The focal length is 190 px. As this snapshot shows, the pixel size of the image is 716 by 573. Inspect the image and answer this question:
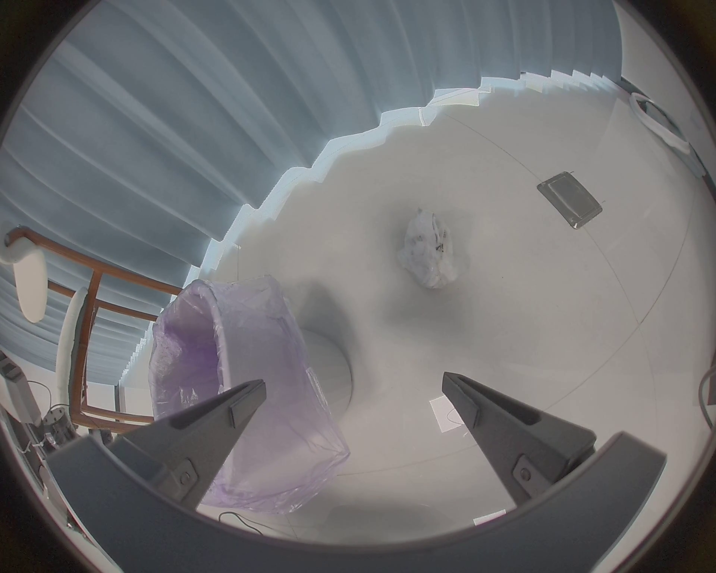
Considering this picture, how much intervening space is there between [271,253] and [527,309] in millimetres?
588

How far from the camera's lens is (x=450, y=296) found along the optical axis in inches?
11.53

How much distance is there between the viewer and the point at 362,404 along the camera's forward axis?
29.3 centimetres

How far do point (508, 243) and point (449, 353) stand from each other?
0.701ft

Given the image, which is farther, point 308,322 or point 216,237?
point 216,237

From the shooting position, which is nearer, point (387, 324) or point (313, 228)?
point (387, 324)

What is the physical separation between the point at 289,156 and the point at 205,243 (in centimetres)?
48.5

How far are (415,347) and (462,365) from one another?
7.7 cm

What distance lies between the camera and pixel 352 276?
379 mm

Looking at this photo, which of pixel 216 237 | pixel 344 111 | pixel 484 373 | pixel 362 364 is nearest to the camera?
pixel 484 373

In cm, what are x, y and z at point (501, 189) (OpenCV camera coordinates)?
(28.9, -19.3, 30.4)

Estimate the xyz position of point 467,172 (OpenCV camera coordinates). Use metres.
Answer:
(0.239, -0.248, 0.346)

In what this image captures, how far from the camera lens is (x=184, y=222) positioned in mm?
554

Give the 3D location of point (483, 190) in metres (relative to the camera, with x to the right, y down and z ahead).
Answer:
(0.254, -0.192, 0.320)

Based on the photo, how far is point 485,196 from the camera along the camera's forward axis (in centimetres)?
31.4

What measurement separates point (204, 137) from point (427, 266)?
62.2cm

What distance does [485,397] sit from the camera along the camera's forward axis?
2.37 inches

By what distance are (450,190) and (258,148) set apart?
0.56 metres

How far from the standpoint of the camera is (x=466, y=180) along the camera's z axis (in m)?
0.34

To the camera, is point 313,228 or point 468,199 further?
point 313,228

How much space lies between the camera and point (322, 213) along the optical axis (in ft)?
1.56

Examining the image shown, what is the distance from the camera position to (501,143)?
12.91 inches

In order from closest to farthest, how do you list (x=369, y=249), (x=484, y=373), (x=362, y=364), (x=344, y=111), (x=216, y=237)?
(x=484, y=373), (x=362, y=364), (x=369, y=249), (x=344, y=111), (x=216, y=237)
